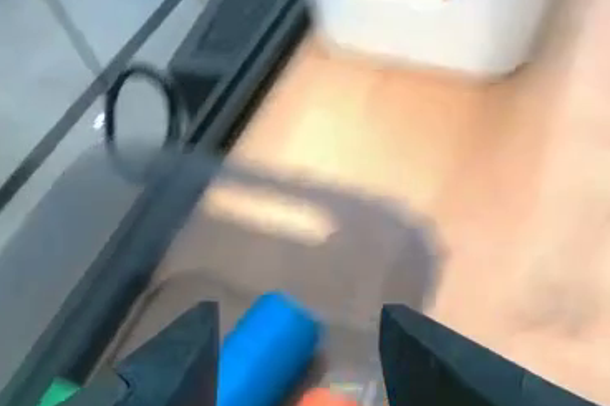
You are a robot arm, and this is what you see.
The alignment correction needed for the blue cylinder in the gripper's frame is 0.4 centimetres to the left and 4.9 centimetres down.
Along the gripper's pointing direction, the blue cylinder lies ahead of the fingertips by 7.8 centimetres.
